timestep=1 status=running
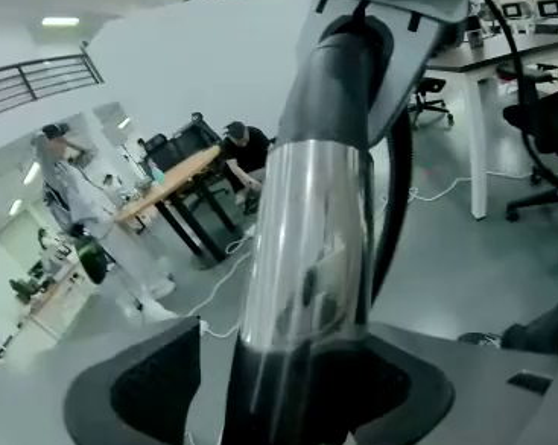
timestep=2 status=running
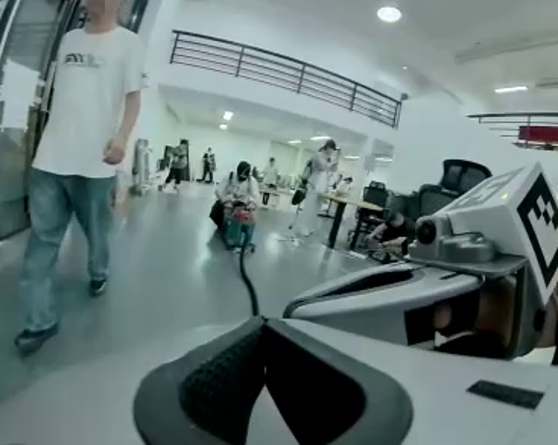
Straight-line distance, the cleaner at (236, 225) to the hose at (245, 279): 80 centimetres.
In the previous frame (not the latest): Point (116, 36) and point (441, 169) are 538 centimetres apart.
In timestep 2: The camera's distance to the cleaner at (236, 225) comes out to 261 centimetres.
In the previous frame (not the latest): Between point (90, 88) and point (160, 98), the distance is 151 centimetres.
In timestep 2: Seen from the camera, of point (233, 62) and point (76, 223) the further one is point (233, 62).
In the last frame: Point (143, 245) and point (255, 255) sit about 122 centimetres from each other.
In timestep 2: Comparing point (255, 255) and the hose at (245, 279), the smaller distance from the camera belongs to the hose at (245, 279).
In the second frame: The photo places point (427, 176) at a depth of 485 centimetres.
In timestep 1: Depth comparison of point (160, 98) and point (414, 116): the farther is point (160, 98).
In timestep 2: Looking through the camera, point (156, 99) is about 431 centimetres away.
